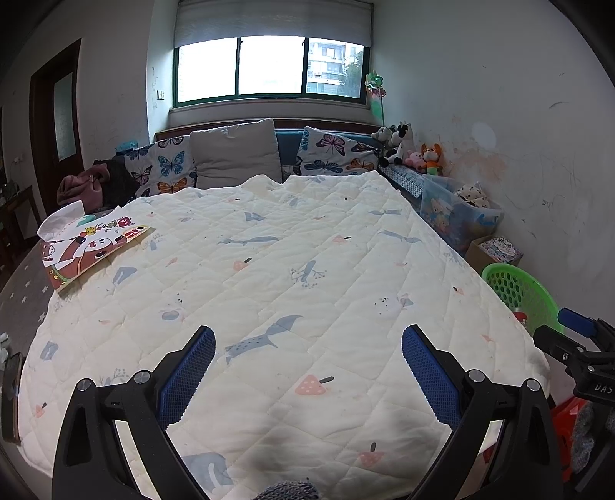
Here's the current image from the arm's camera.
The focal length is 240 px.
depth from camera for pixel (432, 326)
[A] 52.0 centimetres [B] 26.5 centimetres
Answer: B
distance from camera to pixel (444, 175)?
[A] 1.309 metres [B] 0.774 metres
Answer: A
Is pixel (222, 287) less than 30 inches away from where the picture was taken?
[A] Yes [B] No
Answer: A
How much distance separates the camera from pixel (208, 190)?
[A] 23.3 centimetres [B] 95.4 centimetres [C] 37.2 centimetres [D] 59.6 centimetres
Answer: D
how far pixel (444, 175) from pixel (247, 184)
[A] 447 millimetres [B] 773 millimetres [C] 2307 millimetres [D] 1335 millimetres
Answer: D
